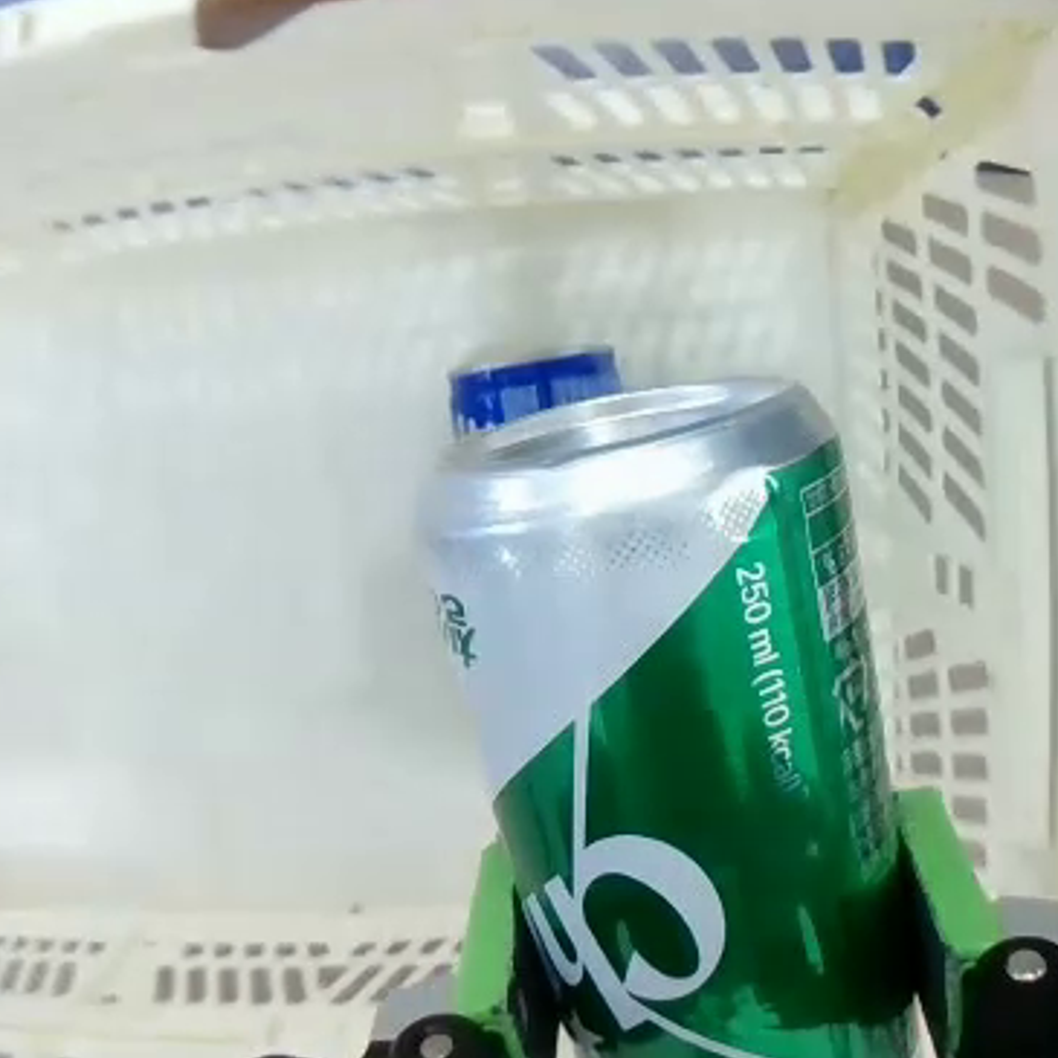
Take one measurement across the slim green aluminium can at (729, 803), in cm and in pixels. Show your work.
Real span ~ 4.2 cm
Edges: (504, 841), (884, 778)
Span in pixels = sqrt((884 - 504)**2 + (841 - 778)**2) = 385 px
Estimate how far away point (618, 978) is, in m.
0.109
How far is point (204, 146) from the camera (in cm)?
20.4
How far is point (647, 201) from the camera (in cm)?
31.8
